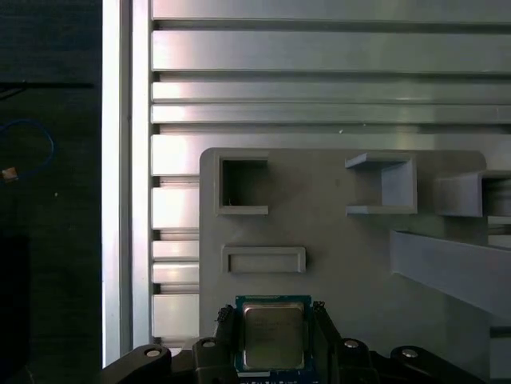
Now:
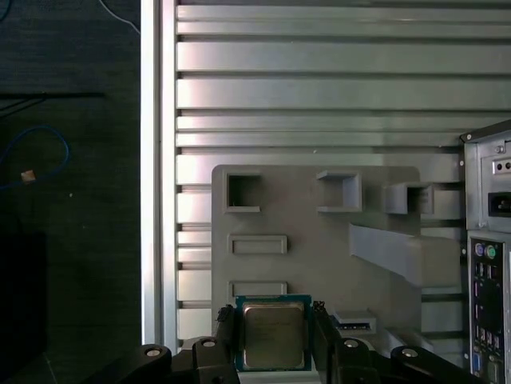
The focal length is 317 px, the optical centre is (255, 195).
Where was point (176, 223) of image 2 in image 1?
[151, 229]
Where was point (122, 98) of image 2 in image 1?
hidden
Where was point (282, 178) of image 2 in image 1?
[298, 167]
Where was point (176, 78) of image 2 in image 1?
[152, 29]
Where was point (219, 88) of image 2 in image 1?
[212, 43]
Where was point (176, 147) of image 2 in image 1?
[152, 124]
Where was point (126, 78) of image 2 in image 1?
hidden
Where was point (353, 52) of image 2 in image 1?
out of view
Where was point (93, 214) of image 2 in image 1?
[81, 214]
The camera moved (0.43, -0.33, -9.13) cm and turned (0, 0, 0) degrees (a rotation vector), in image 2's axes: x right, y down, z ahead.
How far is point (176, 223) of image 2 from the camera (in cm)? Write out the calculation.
In image 1: (151, 229)
Lens distortion: small
Without the rotation = (151, 229) rotated by (0, 0, 0) degrees = (151, 229)
Disparity in x = 151 − 176 = -25 px
Pixels from centre = 151 − 255 = -104 px
Depth = (focal length × move right − pixels from centre × move ahead) / disparity = (317 × 0.43 − (-104) × (-9.13)) / (-25) = (136.31 − 949.52) / (-25) = -813.21 / (-25) = 32.5 cm
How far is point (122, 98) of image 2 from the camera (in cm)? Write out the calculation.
In image 1: hidden, so can't triangulate
Depth by eye ≈ 118.6 cm
